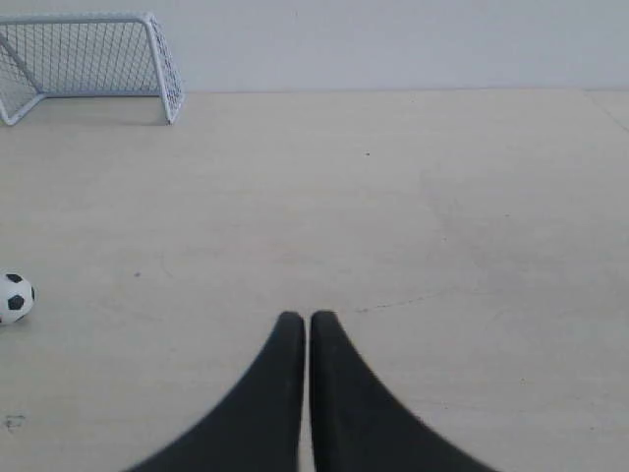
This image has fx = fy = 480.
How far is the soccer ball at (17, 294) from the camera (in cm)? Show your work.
Real span ≈ 3.1 cm
Endpoints: (17, 274), (17, 320)
Span in pixels = 320 − 274 = 46 px
Distance = focal length × real span ÷ span in pixels = 480 × 3.1 ÷ 46 = 32.3 cm
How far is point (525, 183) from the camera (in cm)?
47.1
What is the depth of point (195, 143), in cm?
54.5
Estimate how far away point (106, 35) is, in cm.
58.9
